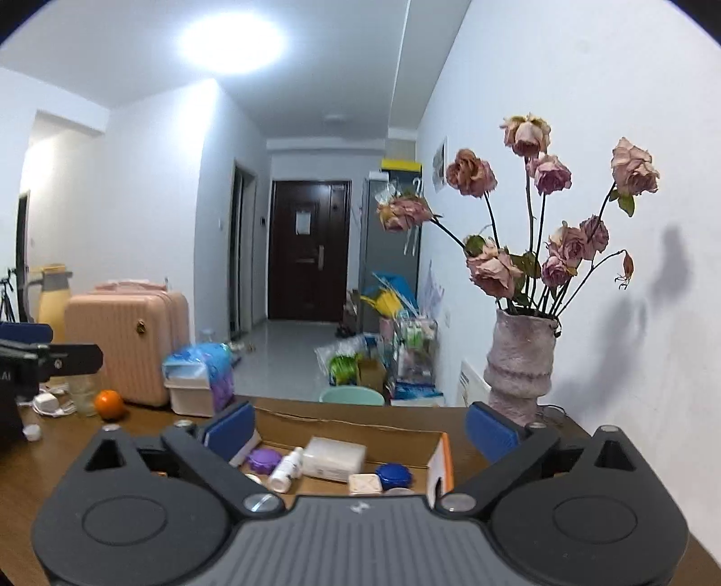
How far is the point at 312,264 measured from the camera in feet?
15.97

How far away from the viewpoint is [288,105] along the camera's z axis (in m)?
3.09

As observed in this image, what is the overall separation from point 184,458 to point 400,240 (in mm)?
3156

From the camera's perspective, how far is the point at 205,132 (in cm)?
243.5

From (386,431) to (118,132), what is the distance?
380.2 centimetres

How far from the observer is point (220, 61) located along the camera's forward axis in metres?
1.99

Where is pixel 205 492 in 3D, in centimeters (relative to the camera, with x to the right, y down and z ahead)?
(-3.1, 3.3, 5.5)

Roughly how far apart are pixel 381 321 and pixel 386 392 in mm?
878

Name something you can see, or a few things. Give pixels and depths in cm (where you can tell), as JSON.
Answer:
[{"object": "white charger", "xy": [47, 404]}, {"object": "clear plastic case", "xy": [334, 458]}, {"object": "purple lid", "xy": [262, 460], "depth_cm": 46.3}, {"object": "open cardboard box", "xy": [444, 455], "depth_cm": 42.4}, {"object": "tissue box", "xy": [198, 379], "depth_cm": 57.2}, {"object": "cream plug adapter", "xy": [364, 485], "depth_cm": 40.4}]

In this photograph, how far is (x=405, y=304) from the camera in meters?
2.57

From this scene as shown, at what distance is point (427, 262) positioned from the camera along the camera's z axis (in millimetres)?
2701

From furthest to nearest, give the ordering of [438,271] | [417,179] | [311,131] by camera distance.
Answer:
[311,131], [417,179], [438,271]

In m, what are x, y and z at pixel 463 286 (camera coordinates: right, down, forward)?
(0.530, -0.207, 1.701)

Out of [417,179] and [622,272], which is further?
[417,179]

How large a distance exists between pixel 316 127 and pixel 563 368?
4265mm

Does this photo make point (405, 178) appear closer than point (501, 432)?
No

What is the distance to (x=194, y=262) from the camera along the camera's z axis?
2.67 metres

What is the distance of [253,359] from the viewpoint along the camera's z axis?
10.840 feet
